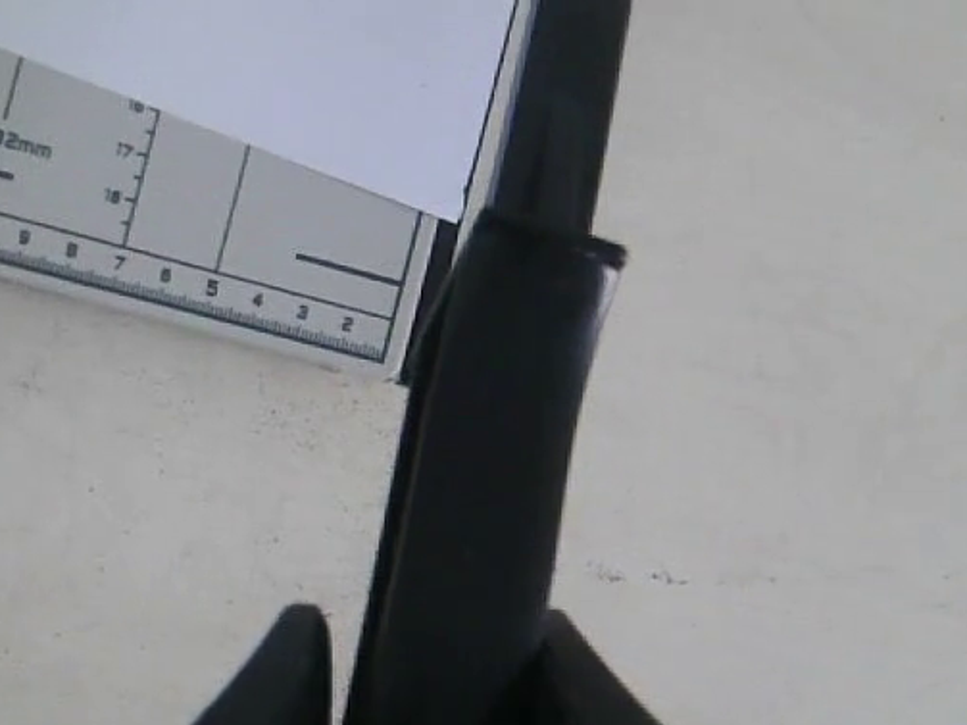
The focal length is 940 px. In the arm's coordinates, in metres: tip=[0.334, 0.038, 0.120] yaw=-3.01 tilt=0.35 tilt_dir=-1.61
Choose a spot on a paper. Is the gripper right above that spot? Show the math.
Paper: at (370, 91)
Spot straight below the gripper: (419, 671)
Error right in the image ~ -0.006 m
Error up in the image ~ 0.104 m
Image right, in the arm's axes = (cos(yaw), sin(yaw)) = (cos(-3.01), sin(-3.01)) = (-0.991, -0.131)
Image up, in the arm's axes = (-sin(yaw), cos(yaw)) = (0.131, -0.991)
Move = error right * image right + error up * image up = -0.006 * (-0.991, -0.131) + 0.104 * (0.131, -0.991) = (0.020, -0.102) m
New position = tip + move = (0.334, 0.038) + (0.020, -0.102) = (0.354, -0.064) m
Length of the move = sqrt(0.020**2 + (-0.102)**2) = 0.104 m
Lined up (within 0.02 m)? 0.104 >= 0.02, so no
